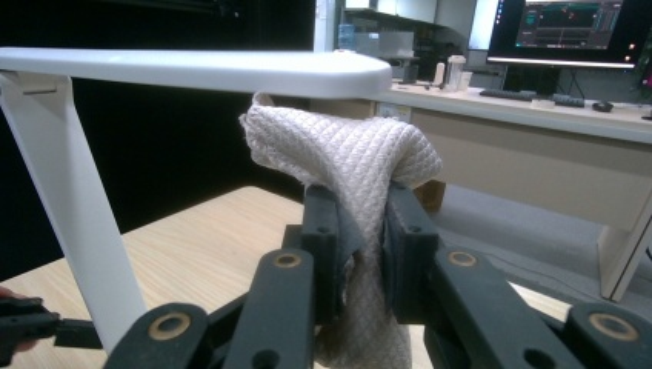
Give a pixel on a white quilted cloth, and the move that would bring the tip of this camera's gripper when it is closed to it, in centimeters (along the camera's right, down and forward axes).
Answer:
(346, 165), offset (-0.3, -1.2, -2.2)

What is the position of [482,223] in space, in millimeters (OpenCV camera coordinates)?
(945, 237, 2012)

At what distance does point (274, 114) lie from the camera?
0.098 meters

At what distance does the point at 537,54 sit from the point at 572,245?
3.424 feet

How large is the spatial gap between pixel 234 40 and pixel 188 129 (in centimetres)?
44.8

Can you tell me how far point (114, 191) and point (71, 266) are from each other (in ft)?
3.662

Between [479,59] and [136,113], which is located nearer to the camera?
[136,113]

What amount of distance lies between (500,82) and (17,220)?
431.1 cm

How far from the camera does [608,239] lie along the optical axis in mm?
1632

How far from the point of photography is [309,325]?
5.3cm

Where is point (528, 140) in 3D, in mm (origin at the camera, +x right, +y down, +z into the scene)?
(857, -185, 1406)

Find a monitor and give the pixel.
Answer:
(577, 29)

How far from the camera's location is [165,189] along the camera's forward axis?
1345mm

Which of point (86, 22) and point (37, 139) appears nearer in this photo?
point (37, 139)

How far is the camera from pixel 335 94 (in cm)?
11.4

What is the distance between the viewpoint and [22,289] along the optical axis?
439 mm

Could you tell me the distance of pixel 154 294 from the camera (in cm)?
44.1

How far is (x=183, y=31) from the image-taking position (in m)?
1.282

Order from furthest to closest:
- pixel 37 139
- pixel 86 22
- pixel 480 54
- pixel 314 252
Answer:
pixel 480 54 > pixel 86 22 > pixel 37 139 > pixel 314 252
